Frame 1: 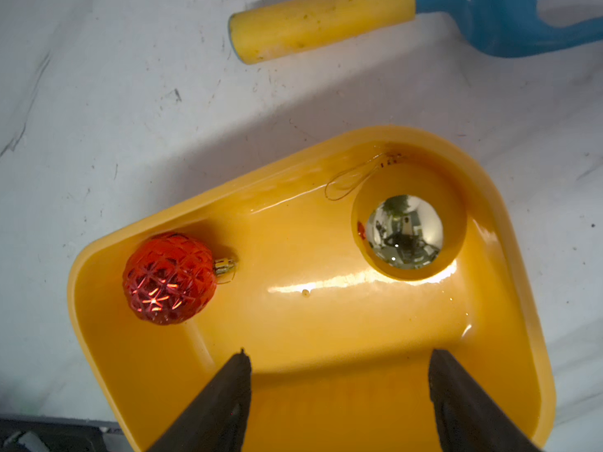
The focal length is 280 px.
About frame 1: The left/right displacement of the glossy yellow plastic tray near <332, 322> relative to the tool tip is 5 mm to the left.
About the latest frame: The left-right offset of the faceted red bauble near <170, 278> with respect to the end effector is 108 mm to the left.
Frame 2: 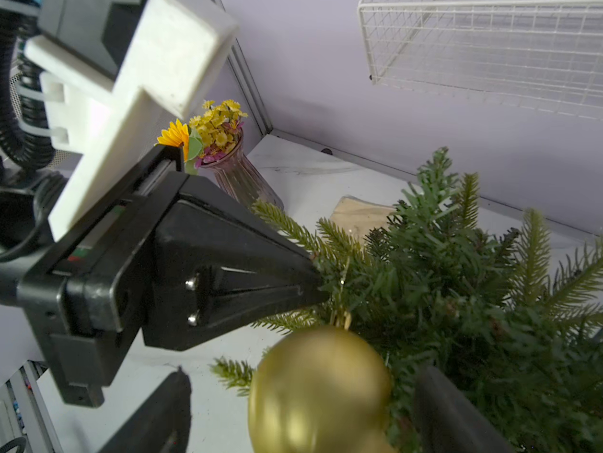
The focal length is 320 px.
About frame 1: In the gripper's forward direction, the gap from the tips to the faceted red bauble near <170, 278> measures 75 mm.
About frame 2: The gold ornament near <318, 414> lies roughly 14 mm from the fingertips.
